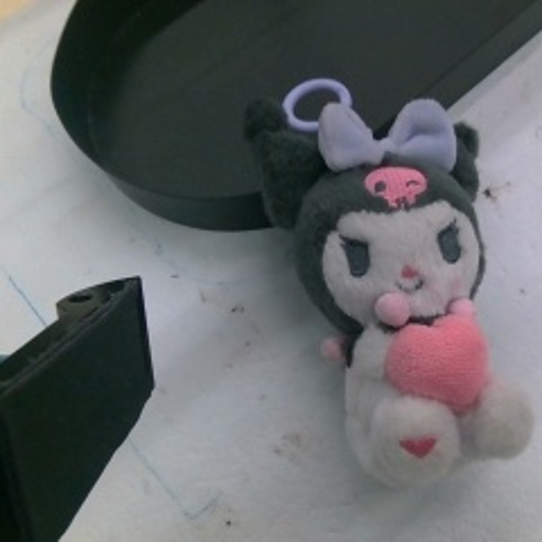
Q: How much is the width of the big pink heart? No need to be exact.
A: 0.03 m
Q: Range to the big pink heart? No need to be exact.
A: 0.13 m
